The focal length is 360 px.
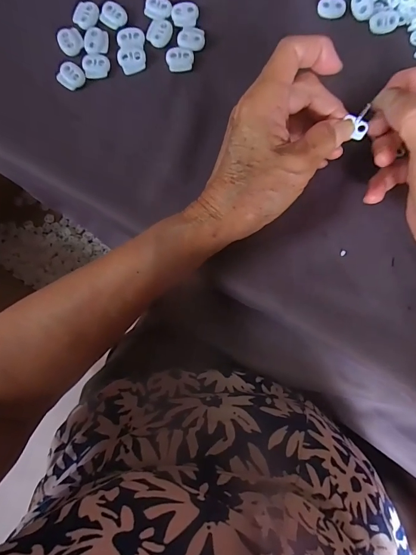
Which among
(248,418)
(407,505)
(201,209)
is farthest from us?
(407,505)

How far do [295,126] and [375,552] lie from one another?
30.7 cm

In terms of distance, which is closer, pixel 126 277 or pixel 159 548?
pixel 159 548

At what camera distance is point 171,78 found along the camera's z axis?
0.293 m

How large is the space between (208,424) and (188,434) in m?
0.017

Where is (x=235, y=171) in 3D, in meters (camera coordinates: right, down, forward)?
(0.017, -0.066, 0.225)

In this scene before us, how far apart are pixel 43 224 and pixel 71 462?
25.62 inches

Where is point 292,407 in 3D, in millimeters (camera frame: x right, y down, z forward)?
(71, 109, 303)

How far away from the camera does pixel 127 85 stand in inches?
11.74

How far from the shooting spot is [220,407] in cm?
29.1

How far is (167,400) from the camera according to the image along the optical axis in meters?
0.311

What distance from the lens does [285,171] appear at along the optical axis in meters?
0.221

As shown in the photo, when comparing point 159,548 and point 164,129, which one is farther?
point 164,129

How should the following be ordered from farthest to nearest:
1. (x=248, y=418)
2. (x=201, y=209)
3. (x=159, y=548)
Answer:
(x=248, y=418), (x=201, y=209), (x=159, y=548)

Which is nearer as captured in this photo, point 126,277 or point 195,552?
point 195,552

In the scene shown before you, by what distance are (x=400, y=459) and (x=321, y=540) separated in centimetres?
15.1

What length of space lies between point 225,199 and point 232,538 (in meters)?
0.189

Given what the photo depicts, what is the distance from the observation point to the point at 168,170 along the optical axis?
284mm

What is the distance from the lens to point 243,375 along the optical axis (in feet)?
1.085

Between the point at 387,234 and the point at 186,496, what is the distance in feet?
0.763

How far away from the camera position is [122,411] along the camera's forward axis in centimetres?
31.6

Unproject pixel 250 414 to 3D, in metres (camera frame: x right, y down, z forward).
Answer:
(0.033, 0.108, 0.284)

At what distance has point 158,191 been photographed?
0.934 feet
